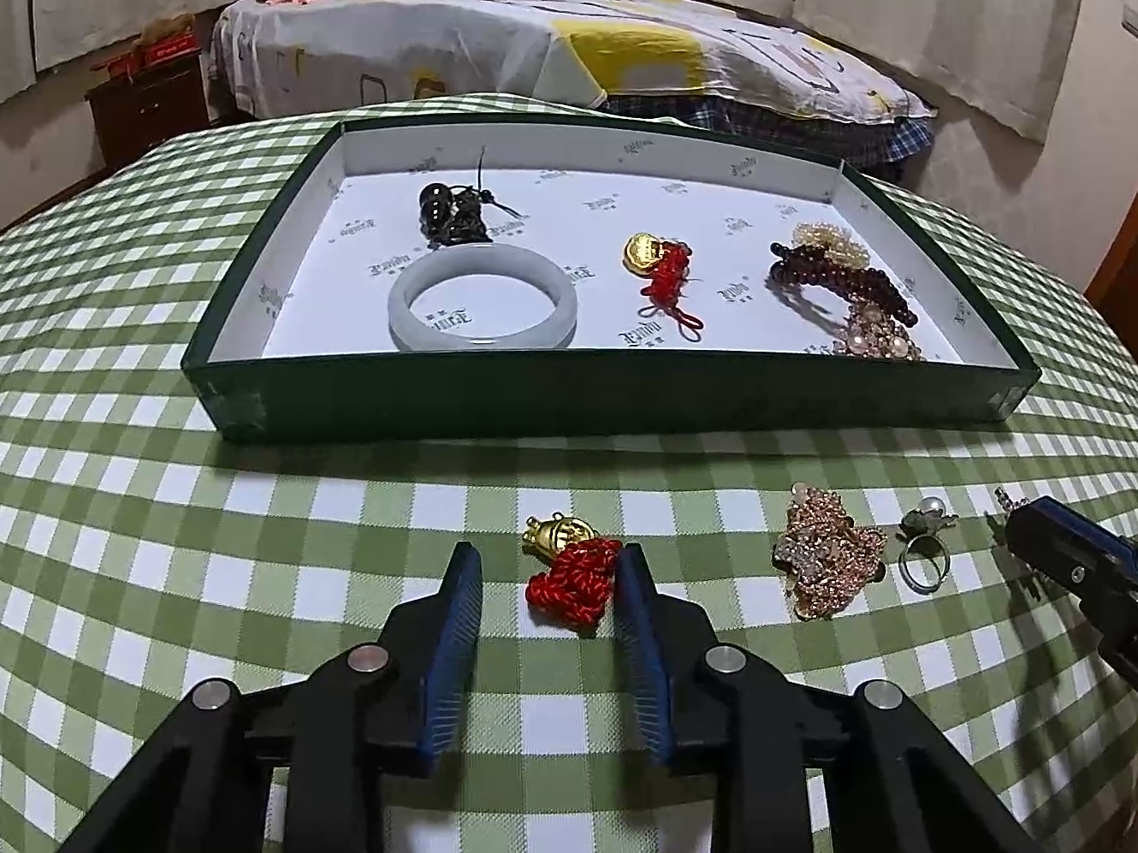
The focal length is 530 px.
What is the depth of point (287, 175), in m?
0.267
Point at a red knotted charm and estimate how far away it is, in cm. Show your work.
Position in the image: (575, 589)
Endpoints: (558, 618), (587, 540)
Apparent size = sqrt((587 - 558)^2 + (618 - 540)^2) = 83 px
Physical size: about 2.0 cm
Distance from the camera = focal length * physical size / apparent size = 530 * 2.0 / 83 = 12.8 cm
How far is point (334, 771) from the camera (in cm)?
4.9
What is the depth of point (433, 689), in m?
0.069
